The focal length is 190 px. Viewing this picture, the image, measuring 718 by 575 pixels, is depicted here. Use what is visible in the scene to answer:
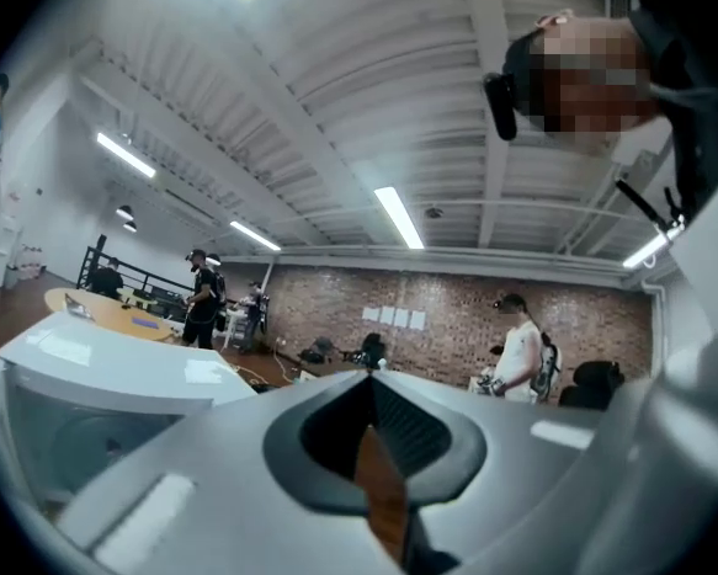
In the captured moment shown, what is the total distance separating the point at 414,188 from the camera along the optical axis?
2008 millimetres

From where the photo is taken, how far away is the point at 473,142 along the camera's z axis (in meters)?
1.204

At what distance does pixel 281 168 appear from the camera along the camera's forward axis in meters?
2.107

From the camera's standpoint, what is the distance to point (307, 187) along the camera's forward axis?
2.439 m

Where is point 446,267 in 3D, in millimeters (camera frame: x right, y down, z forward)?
(1418, -317, 2837)

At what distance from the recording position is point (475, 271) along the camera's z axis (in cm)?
259.1

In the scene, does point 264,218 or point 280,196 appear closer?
point 280,196

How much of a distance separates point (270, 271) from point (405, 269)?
3423 millimetres

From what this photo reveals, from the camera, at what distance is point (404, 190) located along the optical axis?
6.811ft

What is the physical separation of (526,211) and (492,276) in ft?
3.682

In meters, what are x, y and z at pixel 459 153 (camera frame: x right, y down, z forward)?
(0.936, -1.249, 1.367)

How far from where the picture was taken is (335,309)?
355.0 cm

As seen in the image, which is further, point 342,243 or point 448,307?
point 342,243

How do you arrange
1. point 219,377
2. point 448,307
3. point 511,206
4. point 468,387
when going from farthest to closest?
point 448,307
point 468,387
point 511,206
point 219,377

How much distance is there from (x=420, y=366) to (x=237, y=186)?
3726 millimetres

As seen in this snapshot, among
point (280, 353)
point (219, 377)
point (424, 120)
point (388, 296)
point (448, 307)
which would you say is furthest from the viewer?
point (280, 353)

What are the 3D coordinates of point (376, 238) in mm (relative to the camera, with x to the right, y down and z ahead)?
(272, -783, 2877)

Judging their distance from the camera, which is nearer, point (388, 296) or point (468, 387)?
point (468, 387)

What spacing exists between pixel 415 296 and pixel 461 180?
1.830 m

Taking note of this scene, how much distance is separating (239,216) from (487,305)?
5134 millimetres

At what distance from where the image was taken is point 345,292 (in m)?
3.575

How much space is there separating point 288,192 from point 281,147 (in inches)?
35.00

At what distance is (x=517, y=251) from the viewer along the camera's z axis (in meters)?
1.933
